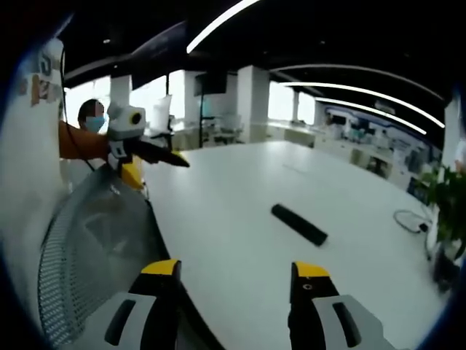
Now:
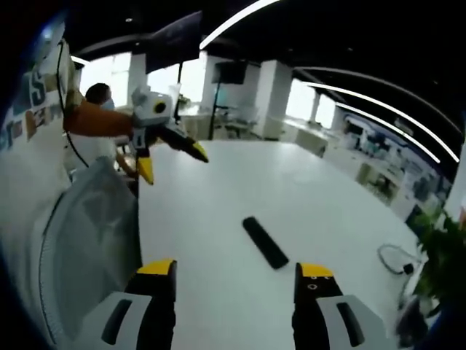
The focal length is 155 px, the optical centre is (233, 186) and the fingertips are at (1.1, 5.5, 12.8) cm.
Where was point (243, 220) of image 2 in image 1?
[271, 208]
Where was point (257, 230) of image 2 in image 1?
[288, 214]
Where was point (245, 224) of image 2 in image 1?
[274, 212]
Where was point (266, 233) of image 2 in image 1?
[297, 216]
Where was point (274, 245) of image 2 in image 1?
[309, 224]
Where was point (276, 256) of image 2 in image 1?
[314, 234]
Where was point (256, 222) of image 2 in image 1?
[284, 208]
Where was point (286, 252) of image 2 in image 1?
[322, 228]
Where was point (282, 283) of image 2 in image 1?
[327, 256]
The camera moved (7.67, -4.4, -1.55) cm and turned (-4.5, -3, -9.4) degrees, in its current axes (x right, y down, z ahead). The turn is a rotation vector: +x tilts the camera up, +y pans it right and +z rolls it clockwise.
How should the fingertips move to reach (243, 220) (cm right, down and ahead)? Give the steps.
Same point in image 1: (271, 208)
Lens distortion: small
Corrected for the turn = (271, 208) rotated by (4.5, 3, 9.4) degrees = (276, 203)
Disparity in x = 276 − 243 = 33 px
Pixels from centre = 276 − 233 = 43 px
Depth = (focal length × move right − pixels from centre × move ahead) ÷ disparity = (155 × 7.67 − 43 × (-1.55)) ÷ 33 = (1188.85 − (-66.65)) ÷ 33 = 1255.5 ÷ 33 = 38.0 cm
Right of the camera ≈ 2.4 cm
Down from the camera ≈ 8.6 cm
Offset = (right, down, depth) − fingertips = (2.4, 8.6, 38.0) − (1.1, 5.5, 12.8) = (1.3, 3.1, 25.2) cm
Would closing now pinch that exact spot? no
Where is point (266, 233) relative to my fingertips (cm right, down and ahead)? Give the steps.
Same point in image 1: (297, 216)
Lens distortion: too large to triangulate
Estimated depth ≈ 34.6 cm
Right of the camera ≈ 7.5 cm
Down from the camera ≈ 11.1 cm
Offset = (right, down, depth) − fingertips = (7.5, 11.1, 34.6) − (1.1, 5.5, 12.8) = (6.4, 5.6, 21.8) cm
Would closing now pinch that exact spot? no
